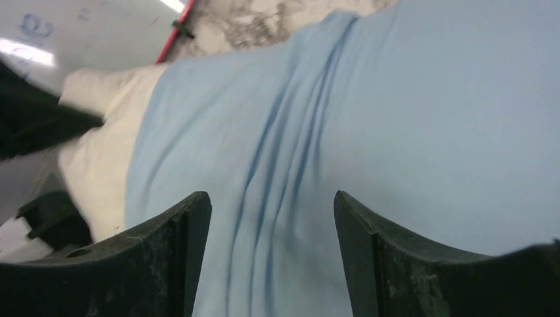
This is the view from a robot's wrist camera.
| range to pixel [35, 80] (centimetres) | 49.7 |
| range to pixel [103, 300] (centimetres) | 6.1 |
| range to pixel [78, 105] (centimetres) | 30.1 |
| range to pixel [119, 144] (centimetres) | 27.9 |
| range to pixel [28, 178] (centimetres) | 67.8 |
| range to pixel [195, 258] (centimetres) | 12.3 |
